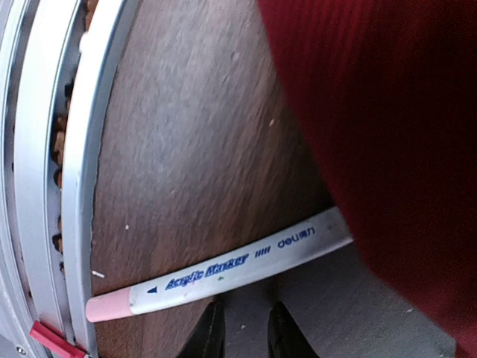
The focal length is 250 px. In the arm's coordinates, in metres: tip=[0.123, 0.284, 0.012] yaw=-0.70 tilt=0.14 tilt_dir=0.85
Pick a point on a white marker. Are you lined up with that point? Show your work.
White marker: at (223, 272)
Where the gripper would land: (246, 307)
Gap right in the image ~ -0.007 m
Gap up in the image ~ 0.025 m
Image right, in the arm's axes = (cos(yaw), sin(yaw)) = (cos(-0.70), sin(-0.70)) = (0.765, -0.644)
Image up, in the arm's axes = (-sin(yaw), cos(yaw)) = (0.644, 0.765)
Move = gap right * image right + gap up * image up = -0.007 * (0.765, -0.644) + 0.025 * (0.644, 0.765) = (0.011, 0.024) m
Target = tip + move = (0.123, 0.284) + (0.011, 0.024) = (0.134, 0.308) m
Distance to move = sqrt(0.011**2 + 0.024**2) = 0.026 m
Lined up (within 0.02 m)? 0.026 >= 0.02, so no
